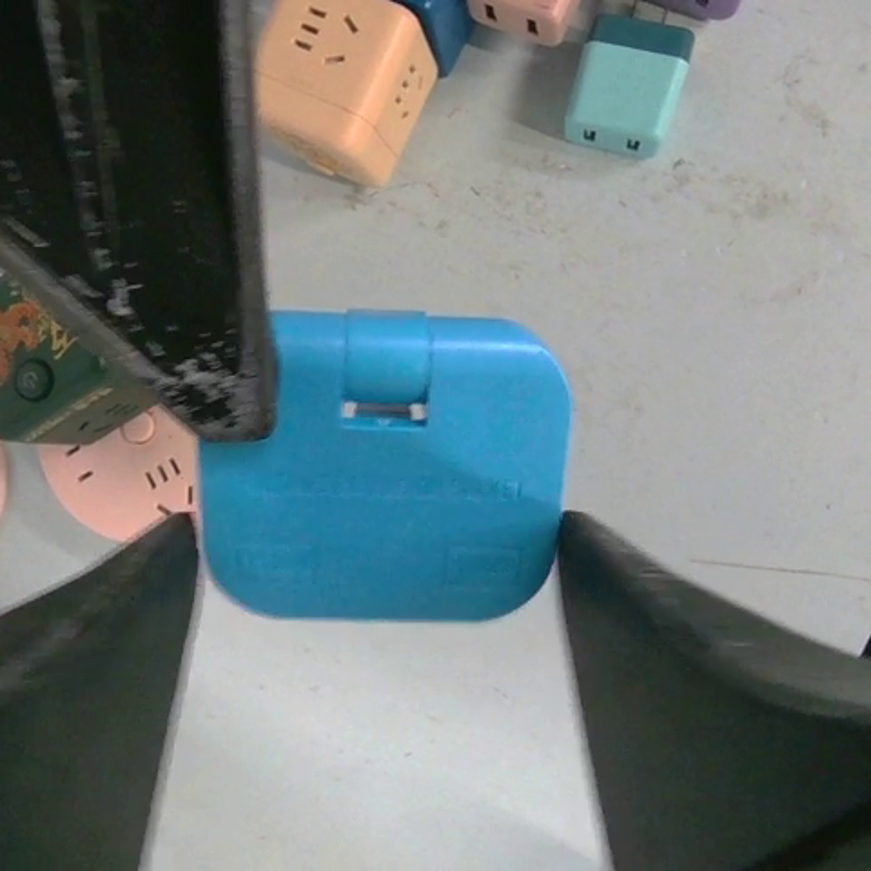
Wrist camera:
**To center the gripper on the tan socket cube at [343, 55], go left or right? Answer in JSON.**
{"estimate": "left"}

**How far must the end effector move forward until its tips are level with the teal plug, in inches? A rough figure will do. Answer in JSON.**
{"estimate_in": 9}

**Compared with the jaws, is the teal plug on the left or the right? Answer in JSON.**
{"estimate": "right"}

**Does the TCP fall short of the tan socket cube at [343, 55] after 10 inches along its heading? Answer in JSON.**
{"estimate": false}

